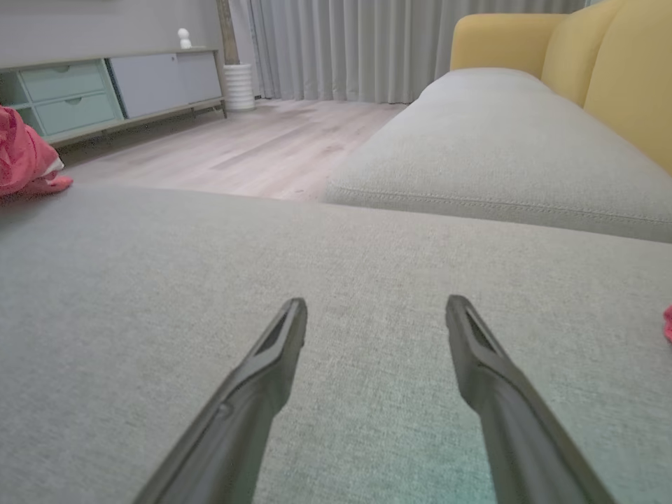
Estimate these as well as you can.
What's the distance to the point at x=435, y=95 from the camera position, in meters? 1.125
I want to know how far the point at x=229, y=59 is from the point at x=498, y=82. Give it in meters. 2.521
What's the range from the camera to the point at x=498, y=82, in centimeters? 140.8
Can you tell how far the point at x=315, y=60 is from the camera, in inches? 139.9
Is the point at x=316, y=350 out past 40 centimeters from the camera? no
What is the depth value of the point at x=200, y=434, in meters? 0.063
